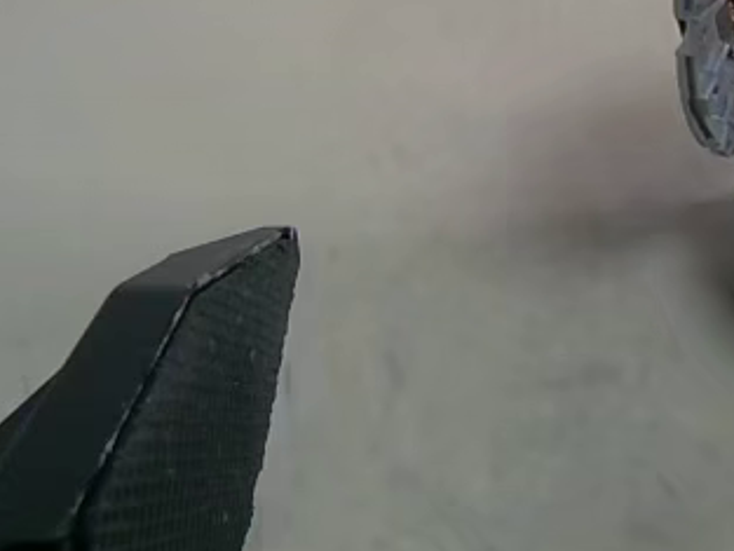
### quick q: point (329,195) under 10 cm from the cam? Reply YES or NO.
NO

### Identify whichever of point (397,352) and point (671,495) lies farther from the camera.
Point (397,352)

### Estimate the camera's range to point (549,254).
19.3 cm

### Point (313,123): less than 20 cm from camera? Reply YES or NO.
NO

### What depth would a depth sensor at the camera report for point (606,275)?
18.7 cm

